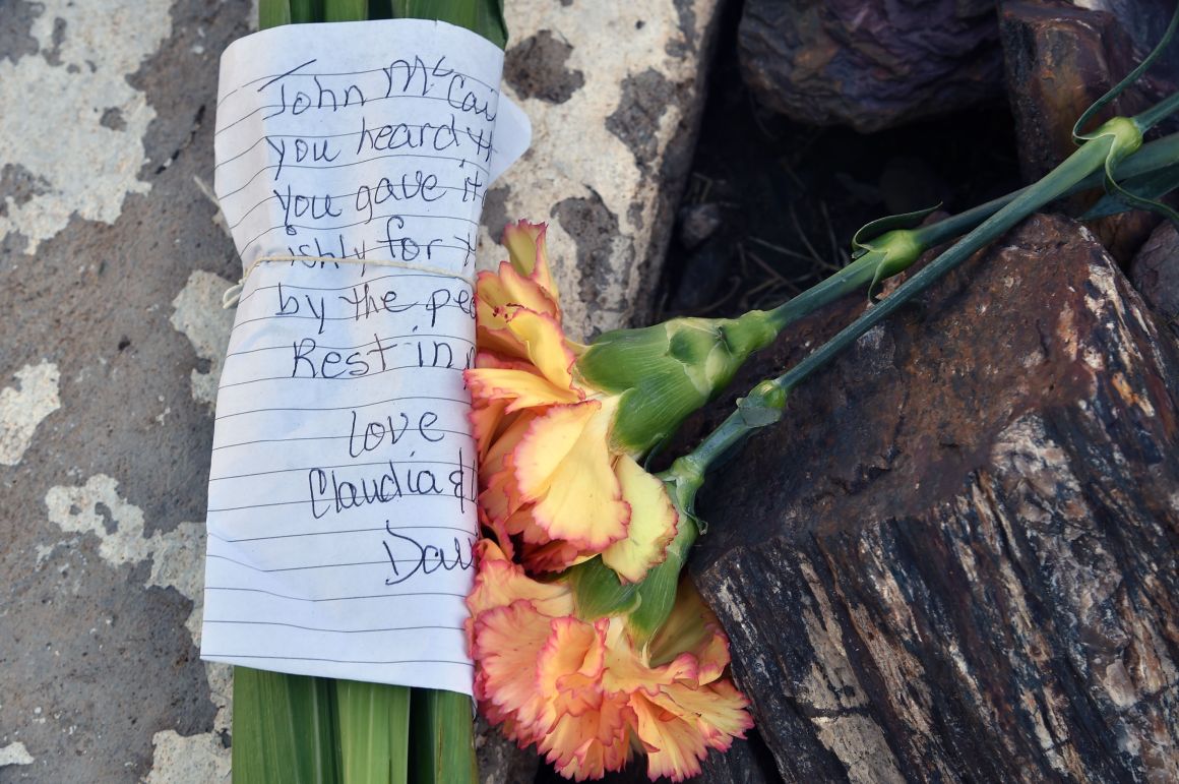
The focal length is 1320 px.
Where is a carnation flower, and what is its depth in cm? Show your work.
Pixel: (582, 416)
Edges: (540, 226), (586, 557)
Size in the image = √((586 − 540)² + (557 − 226)²) = 334 px
Physical size ≈ 6.6 cm
Depth = focal length × physical size ÷ size in the image = 1320 × 6.6 ÷ 334 = 26.1 cm
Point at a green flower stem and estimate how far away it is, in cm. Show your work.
Pixel: (958, 252)
Edges: (672, 468), (1132, 125)
Size in the image = √((1132 − 672)² + (468 − 125)²) = 574 px
Physical size ≈ 11.3 cm
Depth = focal length × physical size ÷ size in the image = 1320 × 11.3 ÷ 574 = 26.0 cm
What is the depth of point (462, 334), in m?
0.28
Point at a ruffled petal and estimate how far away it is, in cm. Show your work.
Pixel: (572, 476)
Edges: (553, 407), (595, 551)
Size in the image = √((595 − 553)² + (551 − 407)²) = 150 px
Physical size ≈ 2.8 cm
Depth = focal length × physical size ÷ size in the image = 1320 × 2.8 ÷ 150 = 24.6 cm
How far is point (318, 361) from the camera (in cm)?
28.4
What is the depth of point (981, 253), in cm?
26.7
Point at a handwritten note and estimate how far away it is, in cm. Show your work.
Pixel: (353, 346)
Edges: (333, 675), (367, 24)
Size in the image = √((367 − 333)² + (675 − 24)²) = 652 px
Physical size ≈ 14.0 cm
Depth = focal length × physical size ÷ size in the image = 1320 × 14.0 ÷ 652 = 28.3 cm
